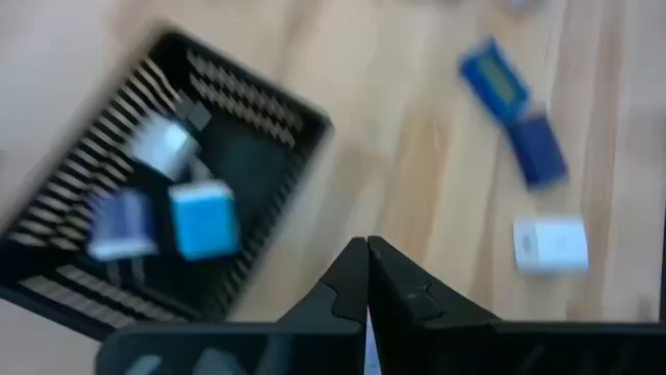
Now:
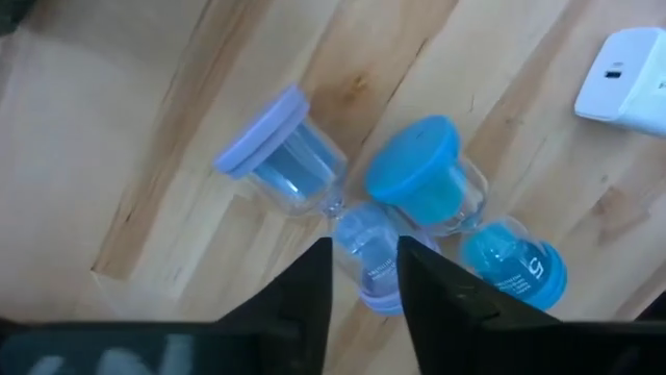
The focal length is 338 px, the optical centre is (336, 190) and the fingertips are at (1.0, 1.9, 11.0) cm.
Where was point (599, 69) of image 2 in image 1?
[518, 238]
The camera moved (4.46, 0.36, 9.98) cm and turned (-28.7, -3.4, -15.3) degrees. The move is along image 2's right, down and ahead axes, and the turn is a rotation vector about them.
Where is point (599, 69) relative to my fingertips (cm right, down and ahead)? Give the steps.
Match in image 1: (518, 238)
Lens distortion: too large to triangulate
Estimated depth ≈ 15.3 cm
Right of the camera ≈ 12.1 cm
Down from the camera ≈ -5.6 cm
Offset = (right, down, depth) − fingertips = (12.1, -5.6, 15.3) − (1.0, 1.9, 11.0) = (11.1, -7.5, 4.3) cm
Would closing now pinch that exact spot? no
